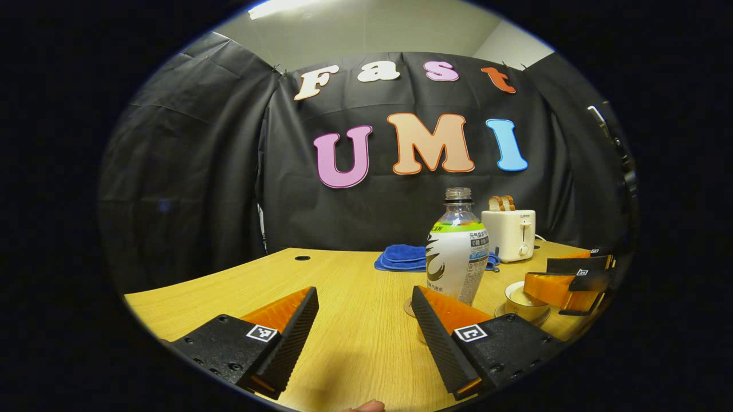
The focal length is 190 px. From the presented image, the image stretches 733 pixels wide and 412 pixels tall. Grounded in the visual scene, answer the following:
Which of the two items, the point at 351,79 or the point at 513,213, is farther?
the point at 351,79

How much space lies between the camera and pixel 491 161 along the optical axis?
64.5 cm

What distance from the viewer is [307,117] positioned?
0.82 meters

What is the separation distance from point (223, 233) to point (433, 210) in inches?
34.13

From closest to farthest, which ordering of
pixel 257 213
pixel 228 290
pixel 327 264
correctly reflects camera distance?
pixel 228 290
pixel 327 264
pixel 257 213

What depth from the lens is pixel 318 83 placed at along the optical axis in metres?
0.84

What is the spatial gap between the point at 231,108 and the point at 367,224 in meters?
0.92

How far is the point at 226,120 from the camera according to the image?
56.4 cm

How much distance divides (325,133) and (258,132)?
34.3cm

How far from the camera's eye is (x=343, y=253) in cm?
65.6

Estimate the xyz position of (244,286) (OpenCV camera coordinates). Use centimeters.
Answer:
(-26.7, 19.2, 30.2)

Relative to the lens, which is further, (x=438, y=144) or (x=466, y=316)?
(x=438, y=144)

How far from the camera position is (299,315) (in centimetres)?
9.2

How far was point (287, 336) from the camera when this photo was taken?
6.7 cm

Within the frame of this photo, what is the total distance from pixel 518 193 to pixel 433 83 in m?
0.75

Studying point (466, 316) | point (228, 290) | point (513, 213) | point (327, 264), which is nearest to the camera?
point (466, 316)

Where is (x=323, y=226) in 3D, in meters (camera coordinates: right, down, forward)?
(-0.186, 0.088, 0.773)

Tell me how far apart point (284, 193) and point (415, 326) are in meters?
0.74

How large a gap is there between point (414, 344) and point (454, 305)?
11.8 cm

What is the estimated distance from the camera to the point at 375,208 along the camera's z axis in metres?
0.73

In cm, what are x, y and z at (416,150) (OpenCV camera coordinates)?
(20.5, -27.2, 70.1)

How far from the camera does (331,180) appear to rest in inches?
30.48

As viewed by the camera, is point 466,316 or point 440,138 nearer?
point 466,316
